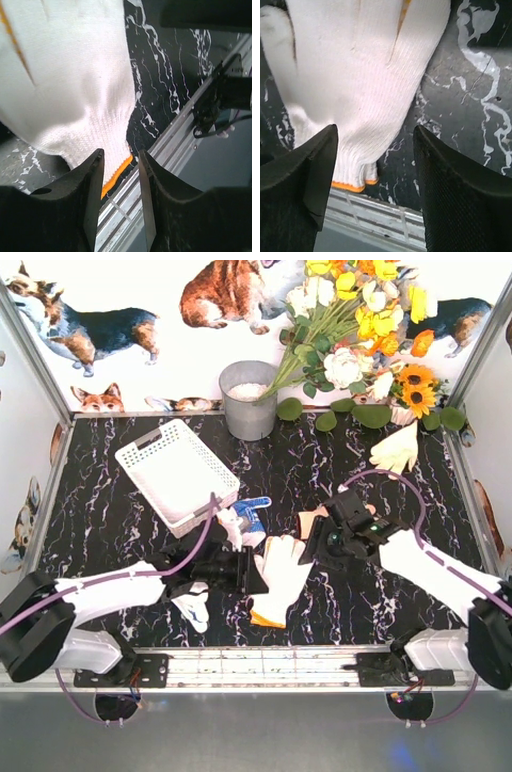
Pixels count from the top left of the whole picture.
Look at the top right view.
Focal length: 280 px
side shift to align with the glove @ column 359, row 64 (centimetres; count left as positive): 1.3
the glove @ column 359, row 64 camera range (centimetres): 19.8
